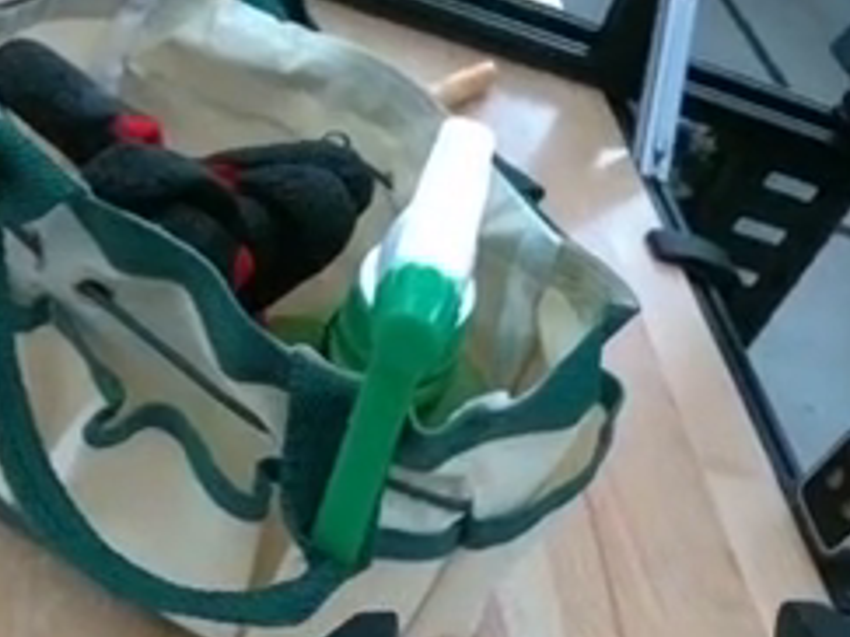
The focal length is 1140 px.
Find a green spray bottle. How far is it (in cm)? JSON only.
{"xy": [400, 327], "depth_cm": 20.5}
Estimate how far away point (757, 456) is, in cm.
54.7
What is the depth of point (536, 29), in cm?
80.3
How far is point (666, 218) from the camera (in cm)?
70.7
